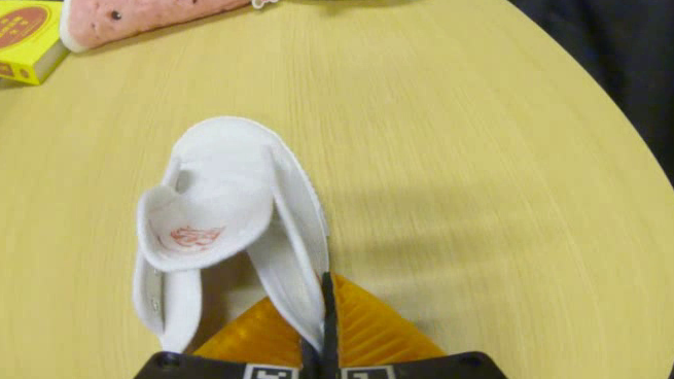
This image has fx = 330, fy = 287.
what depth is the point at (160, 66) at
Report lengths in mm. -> Depth: 303 mm.
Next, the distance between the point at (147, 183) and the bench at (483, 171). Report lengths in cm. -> Best guess: 24.3 cm.
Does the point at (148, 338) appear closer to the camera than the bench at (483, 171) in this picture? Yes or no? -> yes
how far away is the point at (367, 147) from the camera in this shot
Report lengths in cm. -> It's 23.7 cm away.
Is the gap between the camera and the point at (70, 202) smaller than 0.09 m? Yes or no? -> no
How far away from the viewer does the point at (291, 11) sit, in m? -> I'd estimate 0.363 m.
